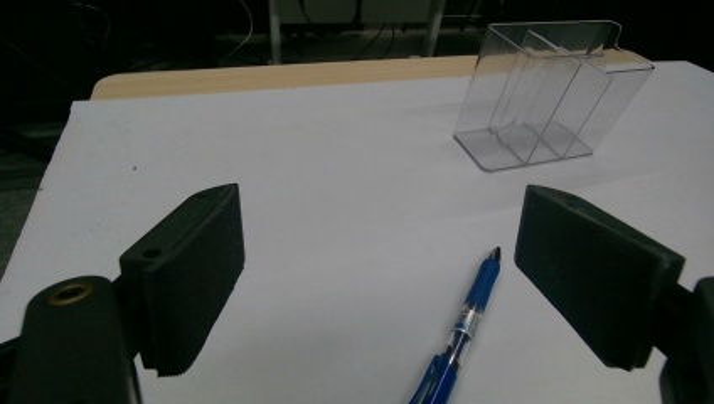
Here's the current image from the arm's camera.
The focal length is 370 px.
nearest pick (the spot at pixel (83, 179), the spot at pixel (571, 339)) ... The spot at pixel (571, 339).
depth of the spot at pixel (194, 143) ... 12.0 inches.
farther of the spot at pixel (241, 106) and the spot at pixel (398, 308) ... The spot at pixel (241, 106).
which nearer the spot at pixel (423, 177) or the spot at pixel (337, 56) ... The spot at pixel (423, 177).
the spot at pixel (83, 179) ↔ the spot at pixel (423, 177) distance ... 10.1 inches.
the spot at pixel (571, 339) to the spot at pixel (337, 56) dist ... 74.2 inches.
